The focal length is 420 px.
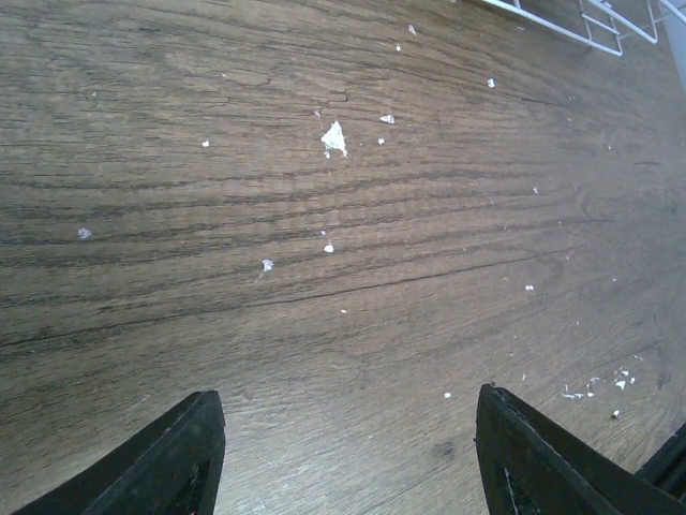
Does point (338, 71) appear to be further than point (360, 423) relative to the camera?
Yes

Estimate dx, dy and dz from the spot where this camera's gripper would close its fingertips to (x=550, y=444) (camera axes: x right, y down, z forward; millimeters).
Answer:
(31, -6, -31)

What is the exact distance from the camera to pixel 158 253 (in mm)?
157

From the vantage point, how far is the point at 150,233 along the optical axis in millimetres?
157

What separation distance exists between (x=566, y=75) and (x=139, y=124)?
0.376 metres

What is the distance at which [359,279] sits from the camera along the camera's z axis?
20.7 centimetres

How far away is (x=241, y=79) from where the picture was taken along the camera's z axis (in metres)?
0.192

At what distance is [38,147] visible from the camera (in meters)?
0.142

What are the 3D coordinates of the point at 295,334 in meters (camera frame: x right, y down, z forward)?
(-0.023, 0.032, 0.182)

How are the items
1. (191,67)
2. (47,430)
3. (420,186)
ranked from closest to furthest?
1. (47,430)
2. (191,67)
3. (420,186)

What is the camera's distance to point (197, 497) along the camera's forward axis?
0.080 metres

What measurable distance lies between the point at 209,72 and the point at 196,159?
0.042 m

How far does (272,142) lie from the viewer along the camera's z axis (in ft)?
0.637

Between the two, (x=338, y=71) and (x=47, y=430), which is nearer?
(x=47, y=430)

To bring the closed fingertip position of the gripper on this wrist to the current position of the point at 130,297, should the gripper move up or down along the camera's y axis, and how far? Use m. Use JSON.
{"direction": "up", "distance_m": 0.022}

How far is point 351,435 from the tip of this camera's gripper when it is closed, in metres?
0.102

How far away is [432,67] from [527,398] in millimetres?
221

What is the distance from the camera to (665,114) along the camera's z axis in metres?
0.516

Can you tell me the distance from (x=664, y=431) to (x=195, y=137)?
42.9 centimetres

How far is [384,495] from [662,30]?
0.719 m

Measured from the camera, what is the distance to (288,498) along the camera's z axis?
16.7 cm

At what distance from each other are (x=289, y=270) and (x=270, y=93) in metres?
0.085

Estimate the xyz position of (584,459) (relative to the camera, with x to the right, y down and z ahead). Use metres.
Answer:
(0.034, 0.029, 0.060)

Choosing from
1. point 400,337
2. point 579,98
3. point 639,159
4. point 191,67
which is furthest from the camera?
point 639,159

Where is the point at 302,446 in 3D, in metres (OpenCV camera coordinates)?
(-0.019, 0.077, 0.174)

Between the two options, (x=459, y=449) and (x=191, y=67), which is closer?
(x=191, y=67)

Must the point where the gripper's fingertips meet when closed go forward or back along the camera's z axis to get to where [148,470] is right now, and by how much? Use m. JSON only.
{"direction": "back", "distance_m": 0.034}
